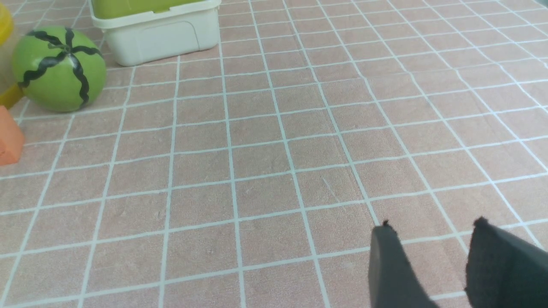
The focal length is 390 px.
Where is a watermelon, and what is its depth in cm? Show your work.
Pixel: (59, 68)
Edge pixels: (23, 91), (95, 44)
Span in the image = √((95 - 23)² + (91 - 44)²) = 86 px
True span ≈ 7.8 cm
Distance = focal length · true span / span in the image = 390 · 7.8 / 86 = 35.4 cm
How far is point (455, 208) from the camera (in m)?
0.260
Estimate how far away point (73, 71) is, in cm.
35.7
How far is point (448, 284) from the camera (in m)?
0.221
